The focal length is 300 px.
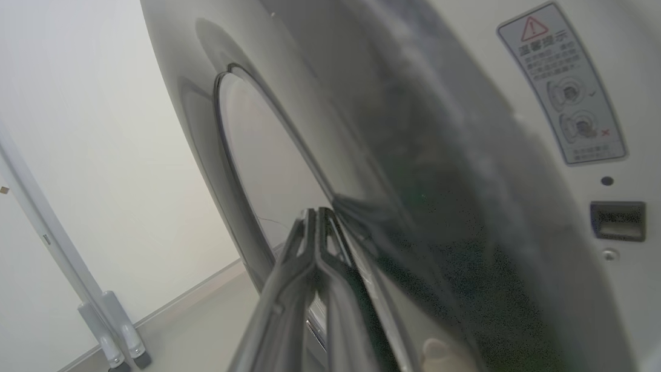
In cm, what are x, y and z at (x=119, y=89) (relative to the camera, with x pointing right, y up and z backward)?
(-69.1, 31.7, -95.4)

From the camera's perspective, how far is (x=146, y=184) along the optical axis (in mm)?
1000

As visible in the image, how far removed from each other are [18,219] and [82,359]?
1.570 ft

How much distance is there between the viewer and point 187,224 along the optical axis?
1.016m

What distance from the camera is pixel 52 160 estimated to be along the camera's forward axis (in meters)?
0.851

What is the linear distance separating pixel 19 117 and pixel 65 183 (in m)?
0.219

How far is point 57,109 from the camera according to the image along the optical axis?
0.861m

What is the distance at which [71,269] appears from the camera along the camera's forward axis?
870 millimetres

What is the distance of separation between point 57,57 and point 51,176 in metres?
0.348

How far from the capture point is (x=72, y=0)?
2.574ft

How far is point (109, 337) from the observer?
2.732 ft

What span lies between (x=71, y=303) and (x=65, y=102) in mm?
629

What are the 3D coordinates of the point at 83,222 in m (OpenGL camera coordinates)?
(-0.783, -0.113, -0.893)

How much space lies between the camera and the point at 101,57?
91.2 cm

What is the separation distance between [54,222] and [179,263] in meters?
0.384

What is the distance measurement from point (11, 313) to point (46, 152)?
49.0cm

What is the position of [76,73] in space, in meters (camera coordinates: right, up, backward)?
(-0.786, 0.349, -0.888)

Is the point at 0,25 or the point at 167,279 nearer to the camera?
the point at 0,25

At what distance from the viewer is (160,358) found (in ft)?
2.810

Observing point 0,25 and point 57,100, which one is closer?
point 0,25
